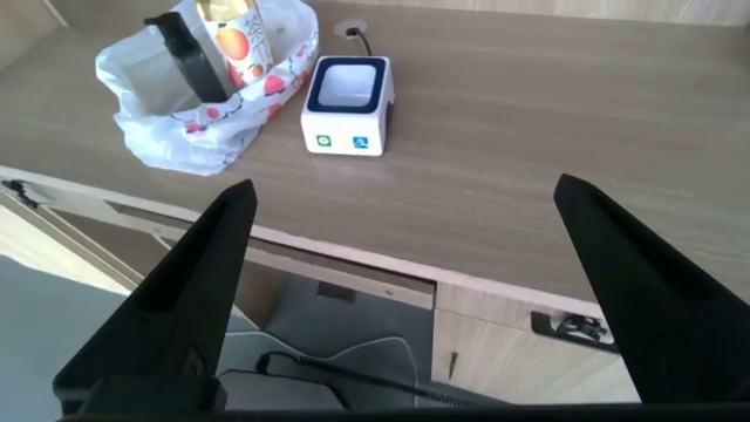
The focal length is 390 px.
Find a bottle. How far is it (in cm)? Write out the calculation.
Pixel: (191, 60)
Edges: (177, 66), (200, 49)
Span in the image = √((200 − 177)² + (66 − 49)²) = 29 px
Physical span ≈ 3.6 cm
Distance from the camera = focal length × physical span ÷ span in the image = 390 × 3.6 ÷ 29 = 48.4 cm
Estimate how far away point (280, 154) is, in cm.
49.7
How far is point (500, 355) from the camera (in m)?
0.62
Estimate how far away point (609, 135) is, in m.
0.47
